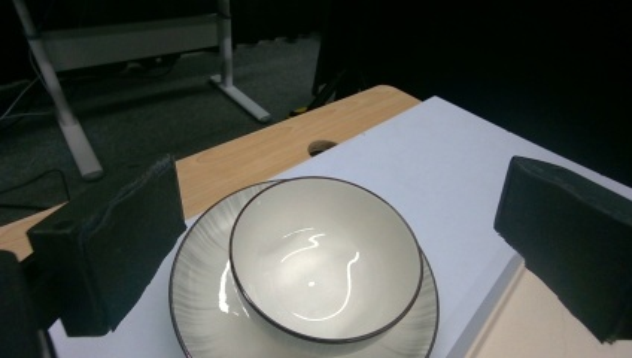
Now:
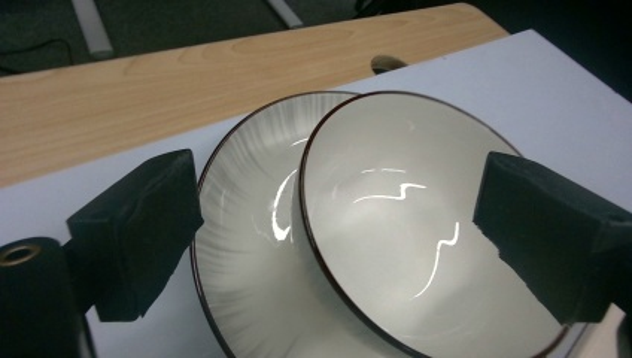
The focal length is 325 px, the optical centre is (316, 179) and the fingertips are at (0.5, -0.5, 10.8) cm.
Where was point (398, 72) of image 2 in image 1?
[327, 152]
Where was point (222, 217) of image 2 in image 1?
[191, 284]
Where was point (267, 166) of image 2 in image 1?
[224, 243]
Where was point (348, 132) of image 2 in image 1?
[269, 209]
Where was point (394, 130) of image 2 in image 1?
[305, 202]
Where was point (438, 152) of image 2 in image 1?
[340, 211]
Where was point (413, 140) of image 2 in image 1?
[318, 206]
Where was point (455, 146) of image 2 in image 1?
[349, 205]
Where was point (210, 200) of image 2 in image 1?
[181, 273]
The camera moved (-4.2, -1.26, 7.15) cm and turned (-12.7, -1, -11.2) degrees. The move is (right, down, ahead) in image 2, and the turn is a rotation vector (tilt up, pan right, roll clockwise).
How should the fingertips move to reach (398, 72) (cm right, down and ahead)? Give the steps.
In image 1: (327, 152)
Lens distortion: small
With the camera's turn undone = (327, 152) rotated by (12.7, 1, 11.2) degrees = (346, 81)
Parallax in x = 346 − 398 = -52 px
Pixels from centre = 346 − 316 = 30 px
Depth = (focal length × move right − pixels from centre × move ahead) ÷ parallax = (325 × (-4.2) − 30 × 7.15) ÷ (-52) = (-1365 − 214.5) ÷ (-52) = -1579.5 ÷ (-52) = 30.4 cm
Right of the camera = (x − centre x) × depth ÷ focal length = (398 − 316) × 30.4 ÷ 325 = 7.7 cm
Down from the camera = (y − centre y) × depth ÷ focal length = (72 − 179) × 30.4 ÷ 325 = -10.0 cm
Offset = (right, down, depth) − fingertips = (7.7, -10.0, 30.4) − (0.5, -0.5, 10.8) = (7.2, -9.5, 19.6) cm
Between the fingers? no
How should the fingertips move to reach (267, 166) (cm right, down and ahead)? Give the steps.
In image 1: (224, 243)
Lens distortion: small
With the camera's turn undone = (224, 243) rotated by (12.7, 1, 11.2) degrees = (228, 152)
Parallax in x = 228 − 267 = -39 px
Pixels from centre = 228 − 316 = -88 px
Depth = (focal length × move right − pixels from centre × move ahead) ÷ parallax = (325 × (-4.2) − (-88) × 7.15) ÷ (-39) = (-1365 − (-629.2)) ÷ (-39) = -735.8 ÷ (-39) = 18.9 cm
Right of the camera = (x − centre x) × depth ÷ focal length = (267 − 316) × 18.9 ÷ 325 = -2.8 cm
Down from the camera = (y − centre y) × depth ÷ focal length = (166 − 179) × 18.9 ÷ 325 = -0.8 cm
Offset = (right, down, depth) − fingertips = (-2.8, -0.8, 18.9) − (0.5, -0.5, 10.8) = (-3.3, -0.3, 8.1) cm
Between the fingers? no
